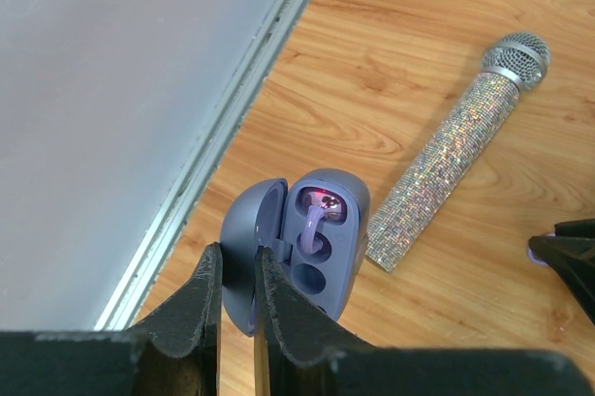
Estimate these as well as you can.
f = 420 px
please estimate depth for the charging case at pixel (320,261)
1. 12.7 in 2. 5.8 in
2.
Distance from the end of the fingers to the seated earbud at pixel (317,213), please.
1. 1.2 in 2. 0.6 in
1.
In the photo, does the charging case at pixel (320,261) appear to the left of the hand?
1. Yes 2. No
2.
